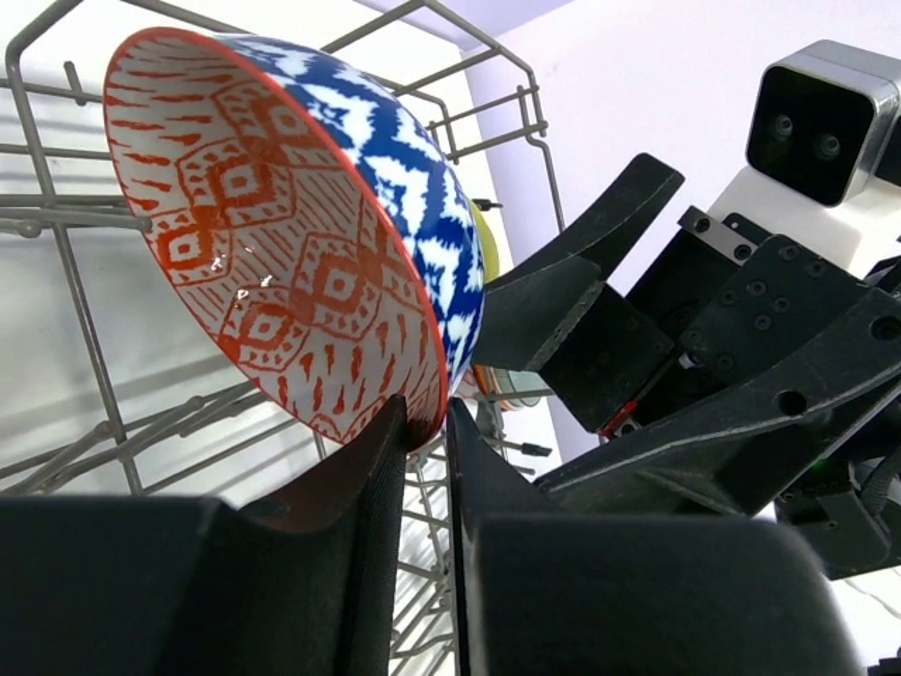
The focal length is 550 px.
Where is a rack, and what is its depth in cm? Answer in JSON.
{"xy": [424, 634], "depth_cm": 41.7}
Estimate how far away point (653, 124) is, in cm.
64.5
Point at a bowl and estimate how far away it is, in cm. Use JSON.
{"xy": [311, 235], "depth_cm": 18.5}
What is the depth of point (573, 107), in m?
0.678
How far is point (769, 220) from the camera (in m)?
0.205
